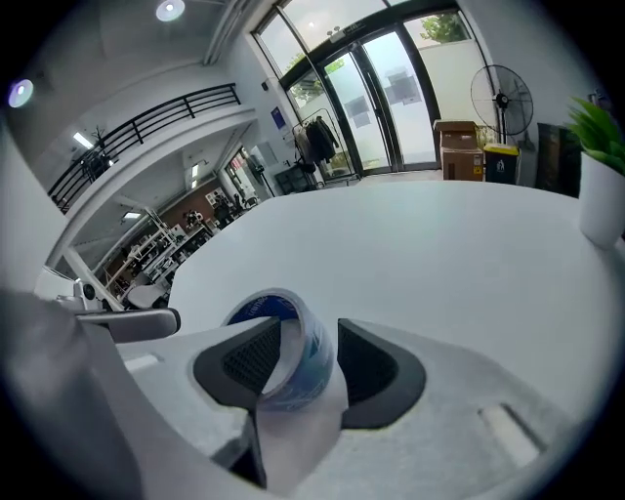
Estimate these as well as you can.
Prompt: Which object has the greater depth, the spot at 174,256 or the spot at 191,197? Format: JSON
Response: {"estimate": "spot at 191,197"}

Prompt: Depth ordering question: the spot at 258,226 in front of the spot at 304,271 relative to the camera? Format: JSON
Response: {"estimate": false}

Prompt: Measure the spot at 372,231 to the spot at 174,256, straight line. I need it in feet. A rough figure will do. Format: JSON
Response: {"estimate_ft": 7}

